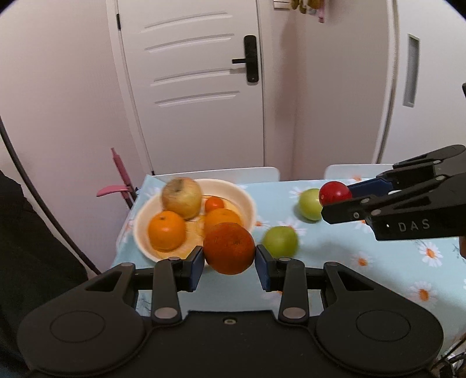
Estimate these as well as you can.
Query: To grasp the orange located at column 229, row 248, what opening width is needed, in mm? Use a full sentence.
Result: The true width of the orange located at column 229, row 248 is 34 mm.
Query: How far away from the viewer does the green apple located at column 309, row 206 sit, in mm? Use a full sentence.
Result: The distance between the camera and the green apple located at column 309, row 206 comes out to 331 mm.
